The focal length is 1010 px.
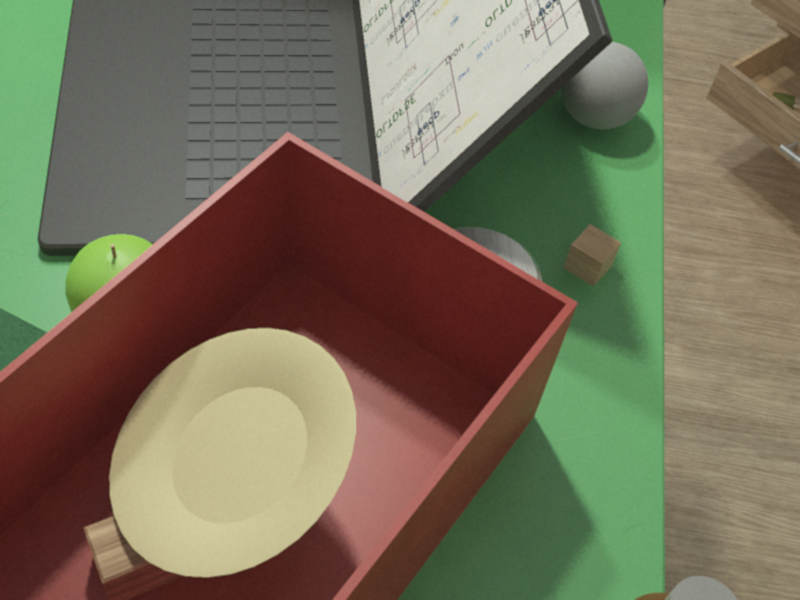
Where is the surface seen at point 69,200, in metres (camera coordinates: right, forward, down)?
(-0.227, 0.697, -0.068)

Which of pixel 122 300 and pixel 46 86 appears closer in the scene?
pixel 122 300

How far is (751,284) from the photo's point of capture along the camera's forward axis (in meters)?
1.815

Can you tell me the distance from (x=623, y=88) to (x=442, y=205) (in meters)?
0.162

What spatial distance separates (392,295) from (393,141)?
140 mm

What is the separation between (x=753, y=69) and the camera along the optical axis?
1812mm

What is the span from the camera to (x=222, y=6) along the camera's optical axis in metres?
0.835

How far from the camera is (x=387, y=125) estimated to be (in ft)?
2.428

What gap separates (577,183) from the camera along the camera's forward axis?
2.516 feet

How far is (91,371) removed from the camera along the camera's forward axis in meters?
0.550

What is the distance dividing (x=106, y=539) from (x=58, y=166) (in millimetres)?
302

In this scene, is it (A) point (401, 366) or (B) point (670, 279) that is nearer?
(A) point (401, 366)

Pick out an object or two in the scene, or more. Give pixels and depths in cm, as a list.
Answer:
- plate (232, 452): 54.1 cm
- ball (607, 89): 75.5 cm

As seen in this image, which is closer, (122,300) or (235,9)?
(122,300)

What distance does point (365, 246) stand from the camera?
623 mm

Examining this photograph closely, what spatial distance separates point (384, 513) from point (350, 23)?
433 millimetres

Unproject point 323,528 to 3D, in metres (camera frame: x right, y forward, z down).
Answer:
(-0.044, 0.579, 0.131)

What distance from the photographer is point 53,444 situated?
1.825 ft
